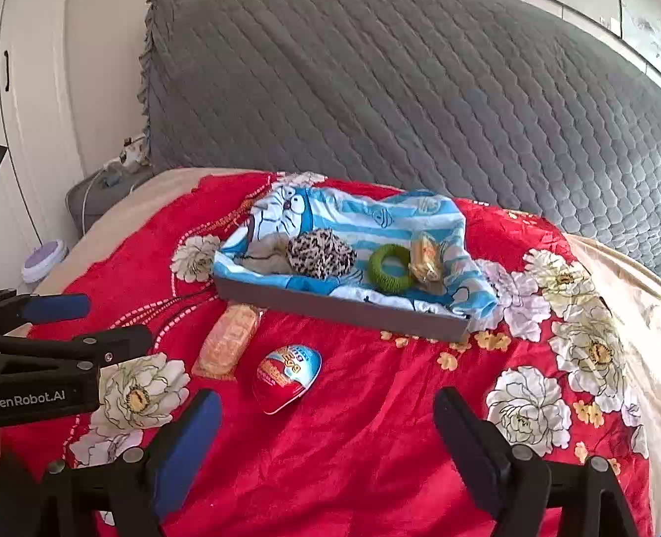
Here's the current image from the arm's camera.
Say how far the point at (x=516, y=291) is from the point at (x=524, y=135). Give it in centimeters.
43.5 cm.

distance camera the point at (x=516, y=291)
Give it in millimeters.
363 mm.

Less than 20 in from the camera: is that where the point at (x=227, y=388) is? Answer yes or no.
Yes.

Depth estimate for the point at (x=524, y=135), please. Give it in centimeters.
54.9 cm.

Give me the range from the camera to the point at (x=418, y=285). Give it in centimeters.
36.6 cm.

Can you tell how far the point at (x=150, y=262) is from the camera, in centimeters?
39.2 cm.

